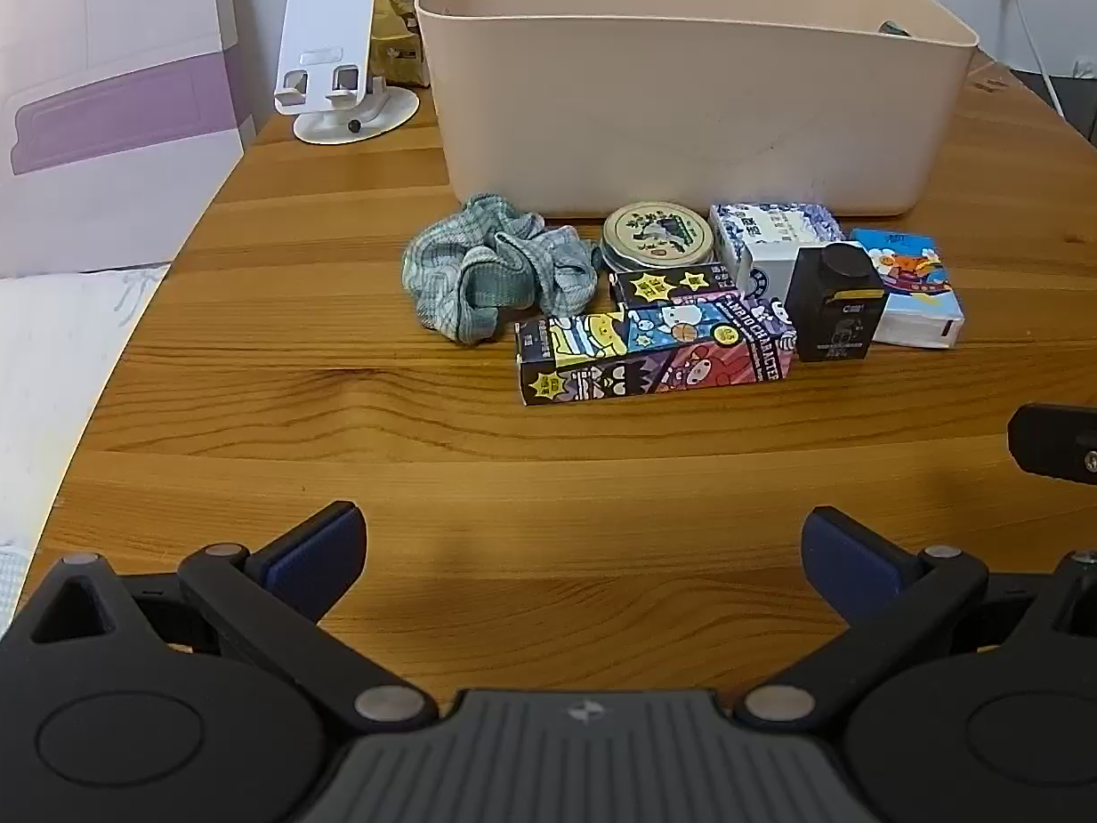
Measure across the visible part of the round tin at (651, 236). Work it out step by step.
True size ≈ 5.2 cm
Endpoints: (602, 236), (713, 236)
Size in the image = 713 − 602 = 111 px
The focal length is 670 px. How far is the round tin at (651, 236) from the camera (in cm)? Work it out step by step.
Distance from the camera = focal length × true size ÷ size in the image = 670 × 5.2 ÷ 111 = 31.4 cm
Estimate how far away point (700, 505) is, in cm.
22.9
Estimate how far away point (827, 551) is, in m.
0.125
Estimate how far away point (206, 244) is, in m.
0.341
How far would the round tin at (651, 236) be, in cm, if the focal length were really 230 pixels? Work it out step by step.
Distance from the camera = focal length × true size ÷ size in the image = 230 × 5.2 ÷ 111 = 10.8 cm
